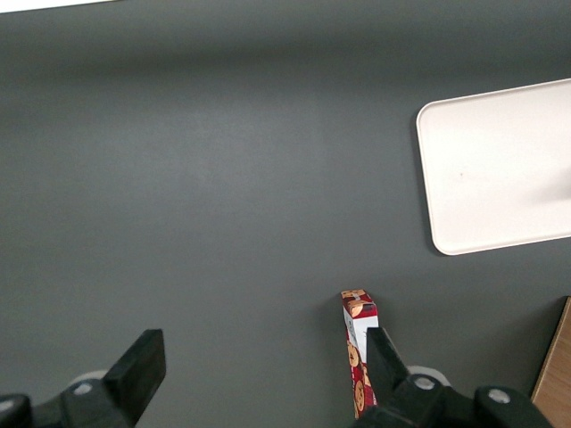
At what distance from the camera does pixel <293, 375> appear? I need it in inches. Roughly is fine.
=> 25 inches
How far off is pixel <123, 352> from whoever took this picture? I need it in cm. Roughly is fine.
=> 64 centimeters
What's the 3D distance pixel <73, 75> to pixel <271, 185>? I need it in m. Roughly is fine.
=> 0.40 meters
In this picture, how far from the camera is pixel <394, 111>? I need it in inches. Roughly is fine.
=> 24 inches
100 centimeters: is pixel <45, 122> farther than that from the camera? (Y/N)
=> N
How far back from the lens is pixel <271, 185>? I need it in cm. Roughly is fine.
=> 61 centimeters
